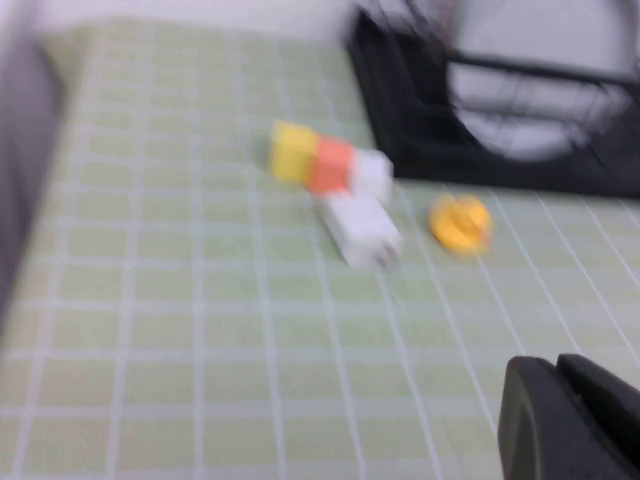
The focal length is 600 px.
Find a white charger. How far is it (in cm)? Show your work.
Pixel: (367, 239)
Endpoints: (343, 193), (382, 264)
Size in pixels = √((382 − 343)² + (264 − 193)²) = 81 px
True size ≈ 6.8 cm
Distance from the camera = focal length × true size ÷ size in pixels = 600 × 6.8 ÷ 81 = 50.4 cm
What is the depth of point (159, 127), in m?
0.568
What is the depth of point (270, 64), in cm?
69.3
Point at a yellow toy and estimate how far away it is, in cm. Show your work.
Pixel: (461, 222)
Endpoints: (459, 255), (462, 197)
Size in pixels = √((462 − 459)² + (255 − 197)²) = 58 px
True size ≈ 5.2 cm
Distance from the camera = focal length × true size ÷ size in pixels = 600 × 5.2 ÷ 58 = 53.8 cm
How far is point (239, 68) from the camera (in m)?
0.672
